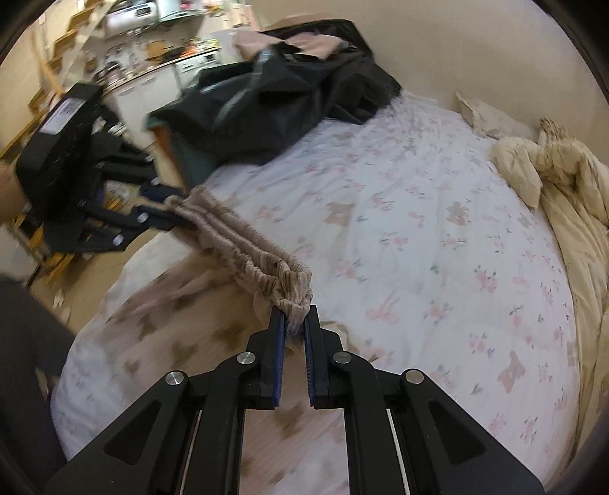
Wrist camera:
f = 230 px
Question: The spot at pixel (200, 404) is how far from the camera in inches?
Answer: 2.4 in.

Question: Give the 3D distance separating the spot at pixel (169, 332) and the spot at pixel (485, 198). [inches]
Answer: 27.5 in.

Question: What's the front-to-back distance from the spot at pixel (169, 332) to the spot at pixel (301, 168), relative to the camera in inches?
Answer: 8.6 in.

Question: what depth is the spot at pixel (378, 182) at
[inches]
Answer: 18.6 in.

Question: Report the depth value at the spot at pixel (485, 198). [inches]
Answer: 16.6 in.

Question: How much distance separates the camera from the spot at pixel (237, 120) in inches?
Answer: 14.7 in.

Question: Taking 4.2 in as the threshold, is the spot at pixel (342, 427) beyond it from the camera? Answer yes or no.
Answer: Yes.

